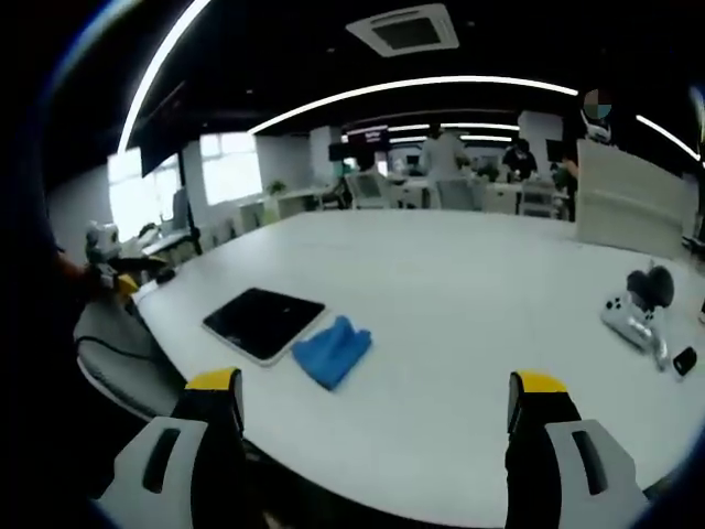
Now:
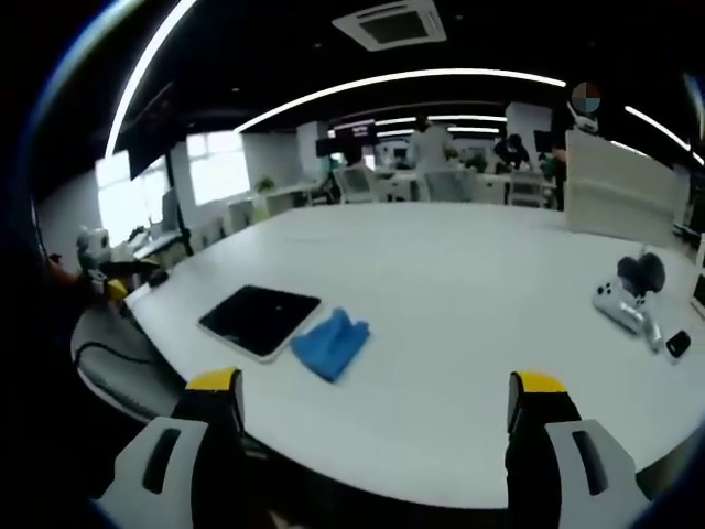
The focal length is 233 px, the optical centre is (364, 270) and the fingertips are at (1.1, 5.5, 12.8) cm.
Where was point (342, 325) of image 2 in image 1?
[344, 333]
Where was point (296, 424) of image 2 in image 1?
[293, 431]
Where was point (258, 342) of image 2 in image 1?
[260, 345]
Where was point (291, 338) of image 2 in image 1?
[293, 343]
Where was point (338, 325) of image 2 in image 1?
[340, 332]
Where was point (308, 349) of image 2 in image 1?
[309, 356]
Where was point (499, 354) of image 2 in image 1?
[502, 365]
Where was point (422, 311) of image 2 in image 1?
[426, 320]
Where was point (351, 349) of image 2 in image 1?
[352, 358]
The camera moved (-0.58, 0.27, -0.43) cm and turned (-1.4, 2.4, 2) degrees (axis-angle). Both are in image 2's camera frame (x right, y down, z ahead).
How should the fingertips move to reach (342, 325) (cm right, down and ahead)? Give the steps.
Match in image 1: (344, 333)
Lens distortion: small
With the camera's turn undone = (344, 333) rotated by (1.4, -2.4, -2) degrees = (336, 328)
Shift in x = 336 − 342 = -6 px, too small to triangulate
Depth ≈ 31.7 cm
Right of the camera ≈ -3.1 cm
Down from the camera ≈ 7.7 cm
Offset = (right, down, depth) − fingertips = (-3.1, 7.7, 31.7) − (1.1, 5.5, 12.8) = (-4.2, 2.2, 18.9) cm
Is that point where the fingertips would close? no
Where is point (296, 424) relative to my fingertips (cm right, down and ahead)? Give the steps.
Match in image 1: (293, 431)
Lens distortion: too large to triangulate
Depth ≈ 19.7 cm
Right of the camera ≈ -7.1 cm
Down from the camera ≈ 16.2 cm
Offset = (right, down, depth) − fingertips = (-7.1, 16.2, 19.7) − (1.1, 5.5, 12.8) = (-8.2, 10.7, 6.9) cm
Is that point where the fingertips would close? no
